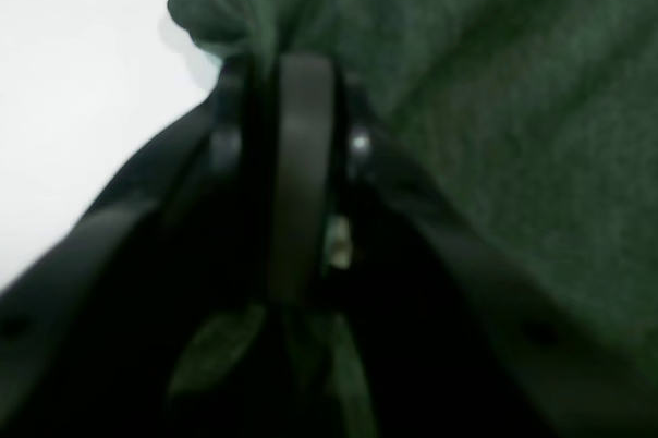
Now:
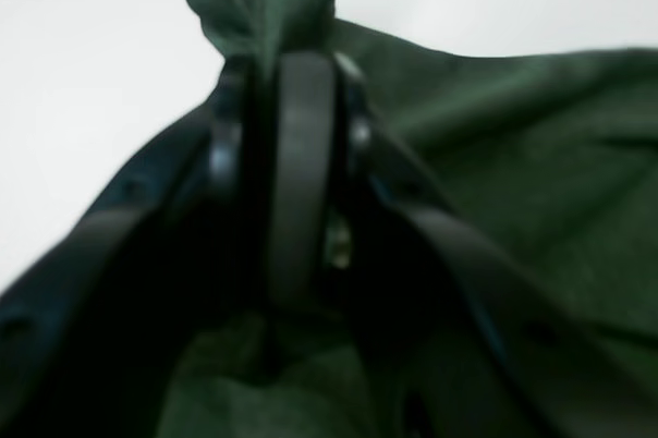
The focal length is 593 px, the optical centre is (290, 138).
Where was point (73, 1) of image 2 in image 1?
out of view
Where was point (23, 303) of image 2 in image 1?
on the gripper
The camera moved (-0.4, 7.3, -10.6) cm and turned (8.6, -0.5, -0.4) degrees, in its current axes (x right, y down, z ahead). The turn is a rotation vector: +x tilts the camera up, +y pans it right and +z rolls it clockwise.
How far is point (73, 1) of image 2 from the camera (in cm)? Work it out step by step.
Match in image 1: out of view, so can't triangulate
Estimated depth ≈ 22.6 cm
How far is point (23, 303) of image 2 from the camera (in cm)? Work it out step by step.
Match in image 1: it moves with the camera, so can't triangulate
Estimated depth ≈ 6.5 cm
